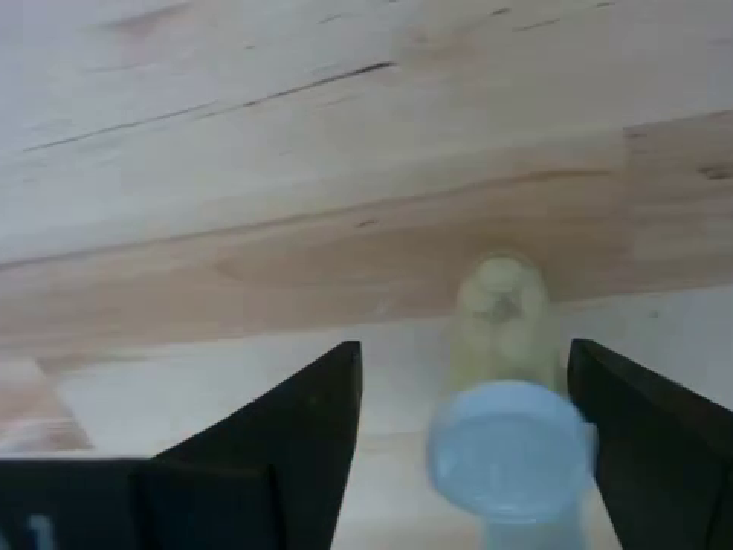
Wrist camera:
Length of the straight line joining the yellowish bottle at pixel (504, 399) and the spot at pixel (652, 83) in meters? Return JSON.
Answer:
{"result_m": 0.070}
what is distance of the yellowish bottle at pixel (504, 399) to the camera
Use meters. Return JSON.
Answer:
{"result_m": 0.085}
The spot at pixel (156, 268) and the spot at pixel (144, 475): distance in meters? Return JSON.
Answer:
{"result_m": 0.120}
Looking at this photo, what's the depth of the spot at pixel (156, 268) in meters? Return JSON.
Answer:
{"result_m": 0.150}
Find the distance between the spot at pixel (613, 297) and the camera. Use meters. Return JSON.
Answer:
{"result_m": 0.120}
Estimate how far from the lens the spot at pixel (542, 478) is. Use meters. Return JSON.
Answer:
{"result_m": 0.085}
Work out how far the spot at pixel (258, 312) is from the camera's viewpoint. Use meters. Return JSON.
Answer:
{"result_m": 0.149}
